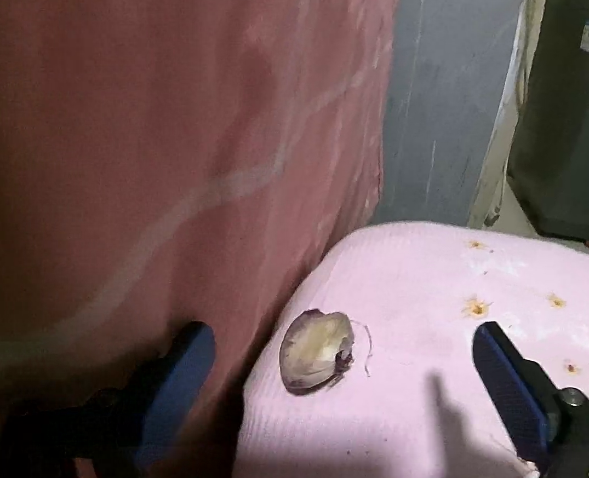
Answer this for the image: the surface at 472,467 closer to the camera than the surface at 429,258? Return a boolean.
True

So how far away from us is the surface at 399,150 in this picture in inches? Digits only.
22.4

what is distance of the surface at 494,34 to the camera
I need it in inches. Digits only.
15.1

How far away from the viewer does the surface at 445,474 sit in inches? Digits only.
4.0

